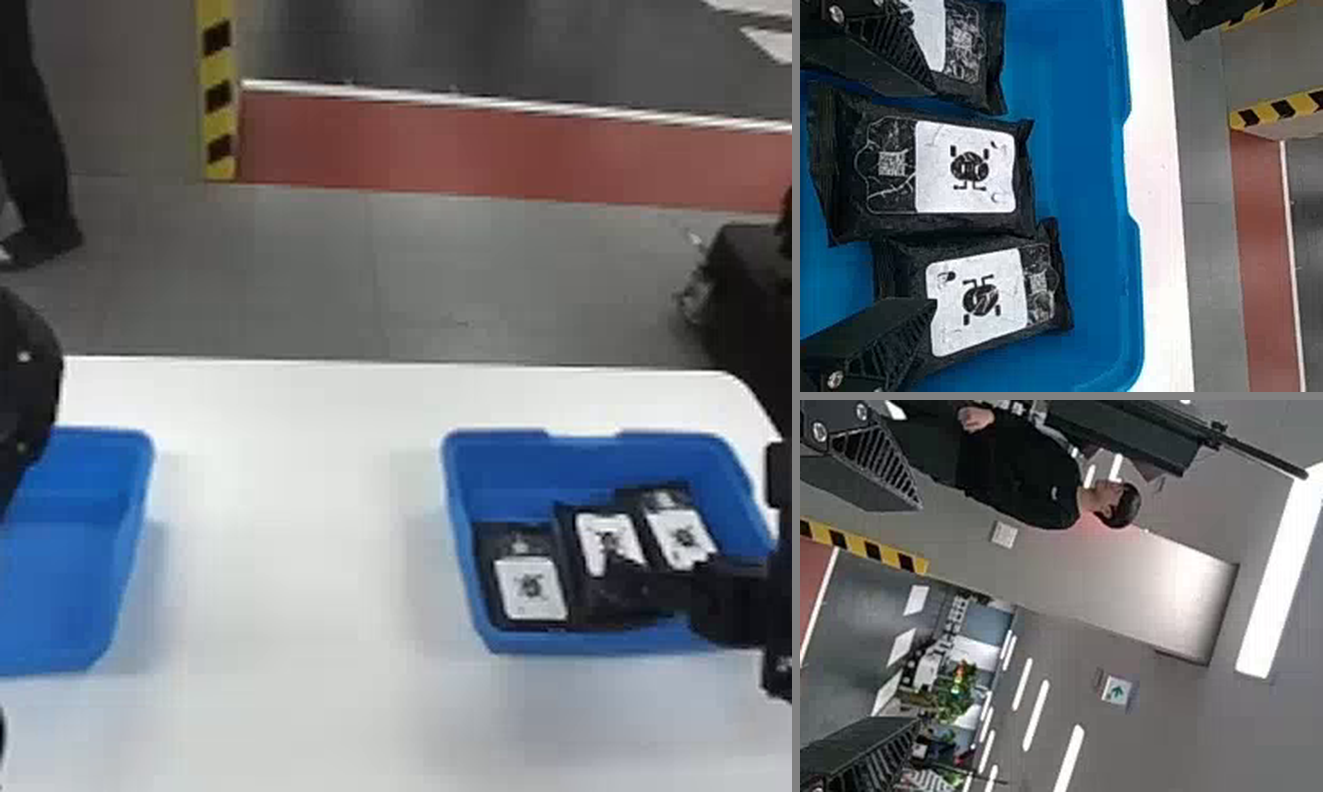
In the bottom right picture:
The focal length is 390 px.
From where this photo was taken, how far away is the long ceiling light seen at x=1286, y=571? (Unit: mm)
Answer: Roughly 2116 mm from the viewpoint.
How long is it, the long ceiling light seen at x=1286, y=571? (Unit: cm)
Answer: My estimate is 122.7 cm.
